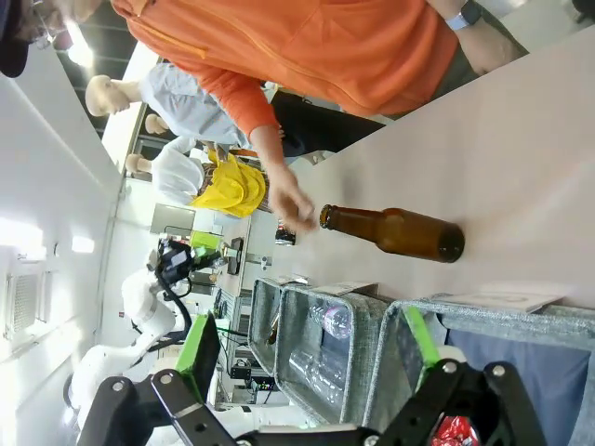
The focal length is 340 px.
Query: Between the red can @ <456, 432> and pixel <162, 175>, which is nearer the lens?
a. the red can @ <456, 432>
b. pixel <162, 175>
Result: a.
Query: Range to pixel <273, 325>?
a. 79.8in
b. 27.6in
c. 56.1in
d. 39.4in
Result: d.
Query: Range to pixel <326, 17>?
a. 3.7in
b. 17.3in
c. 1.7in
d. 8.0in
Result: b.
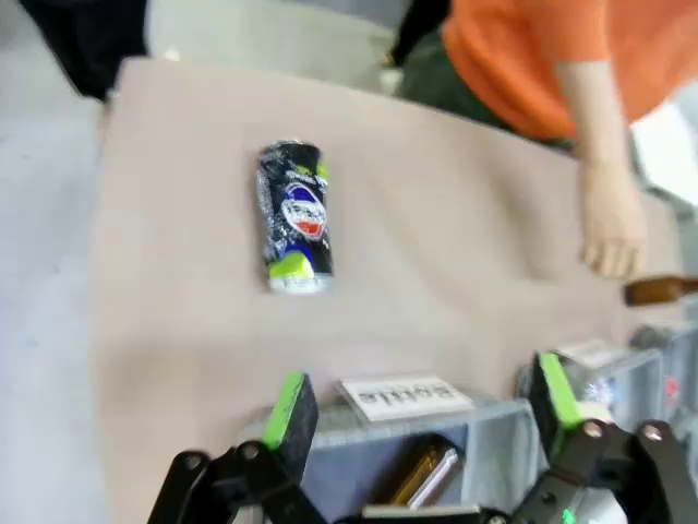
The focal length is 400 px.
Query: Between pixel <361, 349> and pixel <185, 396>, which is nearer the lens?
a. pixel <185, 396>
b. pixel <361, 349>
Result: a.
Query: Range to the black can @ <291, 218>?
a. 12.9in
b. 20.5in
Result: a.
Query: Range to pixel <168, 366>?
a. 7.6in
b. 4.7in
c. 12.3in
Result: c.
